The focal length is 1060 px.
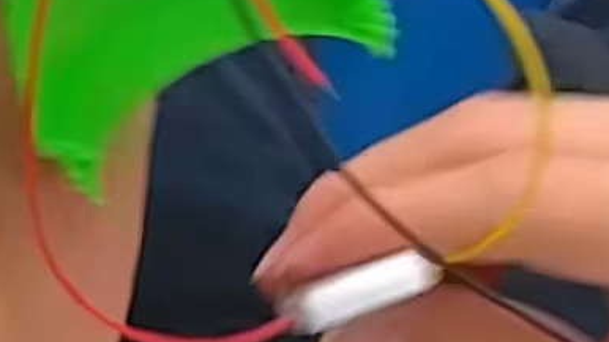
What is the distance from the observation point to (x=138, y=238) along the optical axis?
0.578 feet

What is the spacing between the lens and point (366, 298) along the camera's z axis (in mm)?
173

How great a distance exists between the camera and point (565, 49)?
0.313 m

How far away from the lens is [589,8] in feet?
1.021

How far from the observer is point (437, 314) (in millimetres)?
191

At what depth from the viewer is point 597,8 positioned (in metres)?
0.311

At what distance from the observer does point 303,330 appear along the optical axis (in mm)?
172
